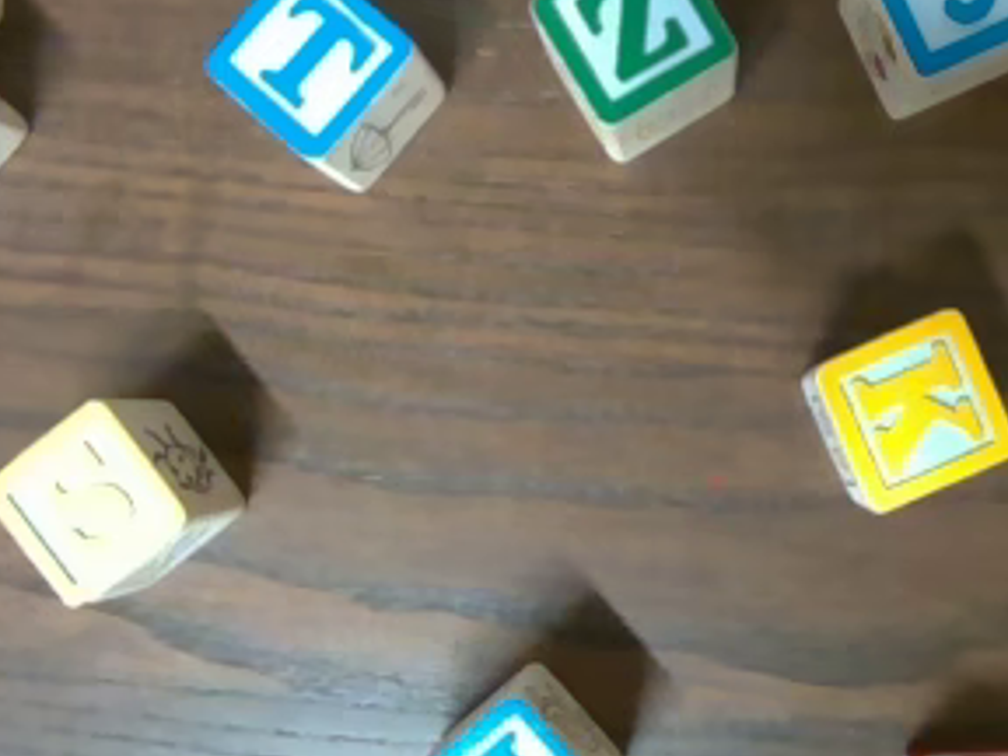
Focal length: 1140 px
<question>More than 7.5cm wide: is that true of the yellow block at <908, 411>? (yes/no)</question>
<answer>No</answer>
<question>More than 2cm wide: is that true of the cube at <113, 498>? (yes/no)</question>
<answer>Yes</answer>
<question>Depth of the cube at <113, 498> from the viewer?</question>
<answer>21.6cm from the camera.</answer>
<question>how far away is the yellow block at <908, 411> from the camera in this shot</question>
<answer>About 21.2cm.</answer>
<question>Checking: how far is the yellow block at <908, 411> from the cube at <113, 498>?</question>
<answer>About 15.1cm.</answer>
